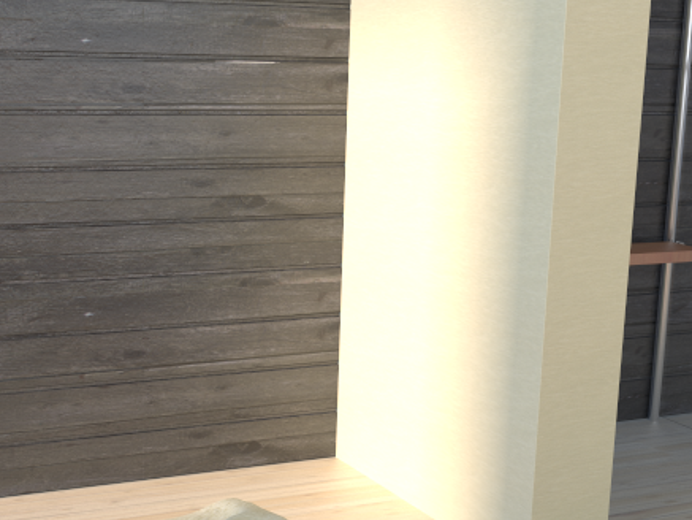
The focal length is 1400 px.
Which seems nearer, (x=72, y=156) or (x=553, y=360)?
(x=553, y=360)

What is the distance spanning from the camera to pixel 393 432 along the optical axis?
335 centimetres

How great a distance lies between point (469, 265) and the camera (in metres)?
3.01

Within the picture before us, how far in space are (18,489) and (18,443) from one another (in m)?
0.11

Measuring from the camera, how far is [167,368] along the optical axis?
3373 mm

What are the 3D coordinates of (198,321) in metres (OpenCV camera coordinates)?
(-0.36, 0.15, 3.39)

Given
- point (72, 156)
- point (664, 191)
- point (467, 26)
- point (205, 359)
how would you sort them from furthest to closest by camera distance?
point (664, 191) > point (205, 359) > point (72, 156) > point (467, 26)

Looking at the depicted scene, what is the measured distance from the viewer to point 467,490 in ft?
10.0

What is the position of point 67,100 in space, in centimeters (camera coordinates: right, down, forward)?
(-62, -35, 316)

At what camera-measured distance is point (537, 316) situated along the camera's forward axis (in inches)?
110

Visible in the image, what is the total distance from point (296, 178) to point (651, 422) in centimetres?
135

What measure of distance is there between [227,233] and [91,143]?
399 millimetres

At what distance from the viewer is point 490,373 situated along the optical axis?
9.69ft

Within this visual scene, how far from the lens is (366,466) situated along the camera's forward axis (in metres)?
3.48

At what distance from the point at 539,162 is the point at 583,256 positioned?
8.1 inches

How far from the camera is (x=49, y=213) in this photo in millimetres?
3183

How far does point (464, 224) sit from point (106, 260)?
2.78 ft

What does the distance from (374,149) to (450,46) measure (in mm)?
409

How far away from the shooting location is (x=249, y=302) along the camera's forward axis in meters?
3.45

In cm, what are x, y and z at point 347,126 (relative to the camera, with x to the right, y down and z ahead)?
(0, -33, 349)

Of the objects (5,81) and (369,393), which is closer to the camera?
(5,81)

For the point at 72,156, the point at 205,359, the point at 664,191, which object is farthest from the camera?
the point at 664,191

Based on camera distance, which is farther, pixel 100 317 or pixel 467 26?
pixel 100 317
